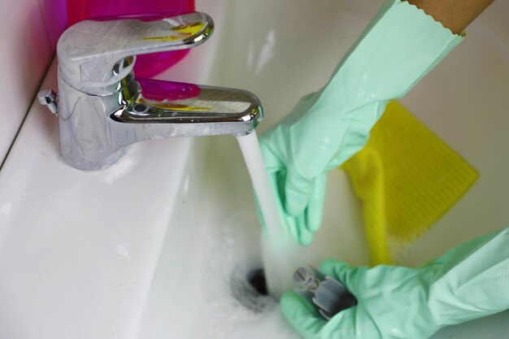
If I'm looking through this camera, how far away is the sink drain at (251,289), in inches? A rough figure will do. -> 32 inches
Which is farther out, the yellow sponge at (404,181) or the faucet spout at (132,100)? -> the yellow sponge
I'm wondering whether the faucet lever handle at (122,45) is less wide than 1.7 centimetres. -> no
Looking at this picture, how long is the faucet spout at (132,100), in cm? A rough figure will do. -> 15 centimetres
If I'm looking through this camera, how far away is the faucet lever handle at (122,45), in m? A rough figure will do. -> 0.59 metres
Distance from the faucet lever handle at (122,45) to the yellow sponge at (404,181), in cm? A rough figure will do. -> 38 centimetres
